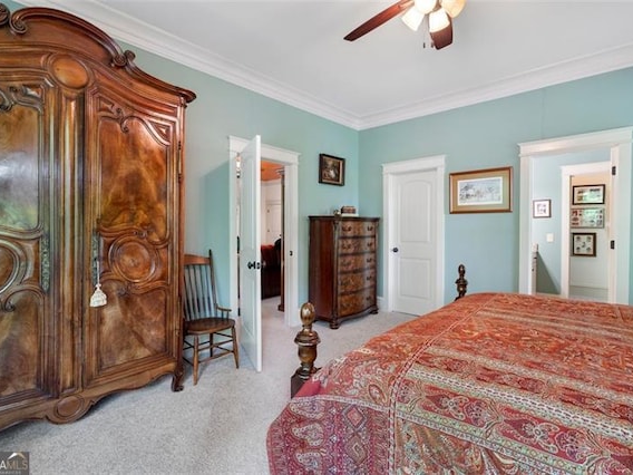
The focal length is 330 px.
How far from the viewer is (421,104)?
4.10 m

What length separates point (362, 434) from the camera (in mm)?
1079

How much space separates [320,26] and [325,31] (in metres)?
0.09

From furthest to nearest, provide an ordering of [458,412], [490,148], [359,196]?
1. [359,196]
2. [490,148]
3. [458,412]

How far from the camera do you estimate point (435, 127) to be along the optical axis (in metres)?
4.10

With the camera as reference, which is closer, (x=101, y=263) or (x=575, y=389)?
(x=575, y=389)

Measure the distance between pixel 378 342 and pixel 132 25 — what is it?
288 centimetres

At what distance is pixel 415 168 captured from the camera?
14.0 feet

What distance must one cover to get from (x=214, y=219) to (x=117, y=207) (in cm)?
115

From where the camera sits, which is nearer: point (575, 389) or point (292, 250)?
point (575, 389)

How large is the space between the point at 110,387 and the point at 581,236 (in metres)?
6.51

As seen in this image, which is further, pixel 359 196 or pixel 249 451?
pixel 359 196

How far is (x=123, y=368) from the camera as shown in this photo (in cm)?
207

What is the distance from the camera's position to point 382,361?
118cm

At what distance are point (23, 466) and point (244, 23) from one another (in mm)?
3035

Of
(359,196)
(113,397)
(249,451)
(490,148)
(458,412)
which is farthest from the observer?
(359,196)

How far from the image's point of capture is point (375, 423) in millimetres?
1060

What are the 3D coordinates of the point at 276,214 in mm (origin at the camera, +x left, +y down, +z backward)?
(983, -569, -8141)

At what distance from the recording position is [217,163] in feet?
10.3

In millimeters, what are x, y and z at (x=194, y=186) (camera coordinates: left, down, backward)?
(1106, -460, -2965)

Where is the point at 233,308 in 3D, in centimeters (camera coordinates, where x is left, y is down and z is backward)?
(82, 70, -322)

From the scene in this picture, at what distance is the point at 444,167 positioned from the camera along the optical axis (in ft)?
13.2

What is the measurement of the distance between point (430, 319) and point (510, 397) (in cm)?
77
